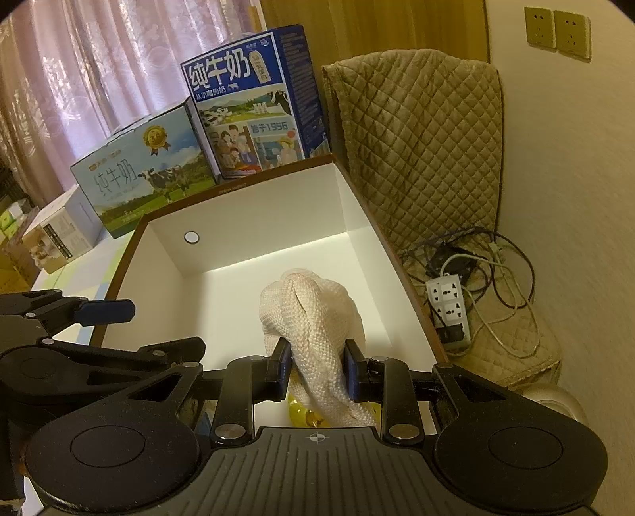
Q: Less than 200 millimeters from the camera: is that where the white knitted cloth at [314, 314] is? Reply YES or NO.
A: YES
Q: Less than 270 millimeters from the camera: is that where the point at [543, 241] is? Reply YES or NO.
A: NO
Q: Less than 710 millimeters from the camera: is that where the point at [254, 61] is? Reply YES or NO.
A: YES
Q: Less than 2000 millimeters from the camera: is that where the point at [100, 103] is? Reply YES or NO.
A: YES
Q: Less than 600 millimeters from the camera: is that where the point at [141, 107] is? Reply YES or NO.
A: NO
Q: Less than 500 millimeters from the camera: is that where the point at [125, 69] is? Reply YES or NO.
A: NO
